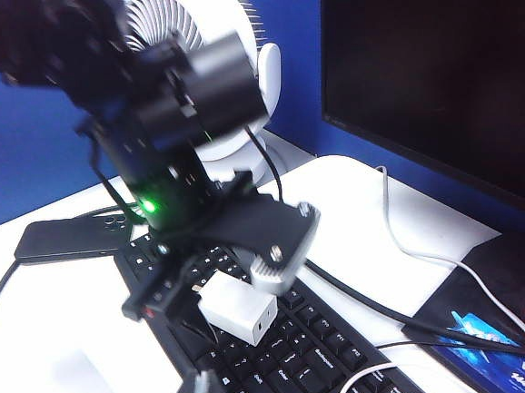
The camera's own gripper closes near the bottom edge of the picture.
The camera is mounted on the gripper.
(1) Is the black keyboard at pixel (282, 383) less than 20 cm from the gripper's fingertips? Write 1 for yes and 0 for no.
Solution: 0
